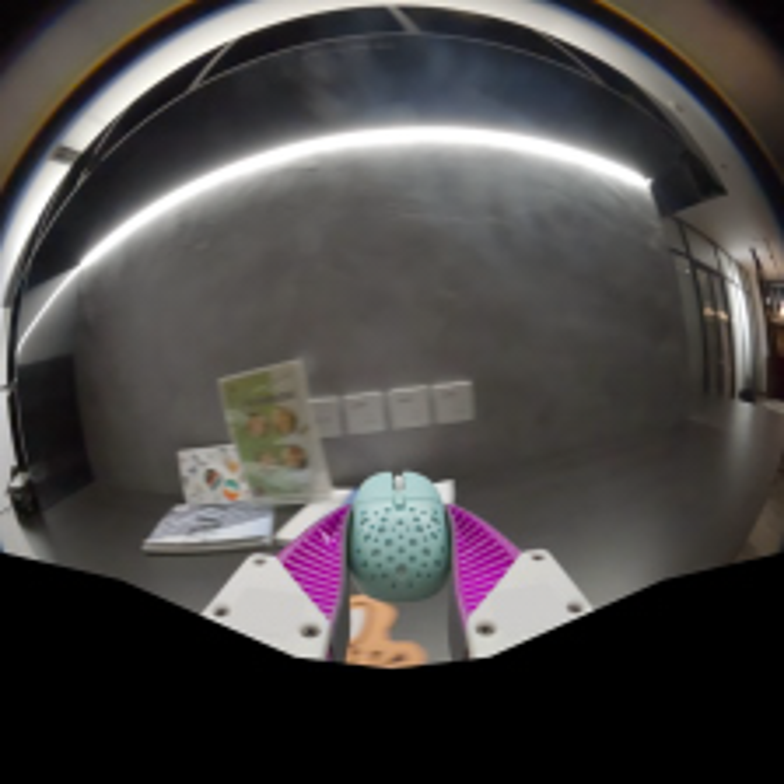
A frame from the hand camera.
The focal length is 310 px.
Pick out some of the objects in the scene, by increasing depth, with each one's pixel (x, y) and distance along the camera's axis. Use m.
white book: [190, 526], 0.507 m
white book: [446, 491], 0.573 m
green paper brochure: [267, 414], 0.625 m
white patterned card: [204, 474], 0.671 m
white wall socket: [453, 400], 0.694 m
white wall socket: [407, 407], 0.696 m
white wall socket: [365, 411], 0.697 m
white wall socket: [327, 414], 0.697 m

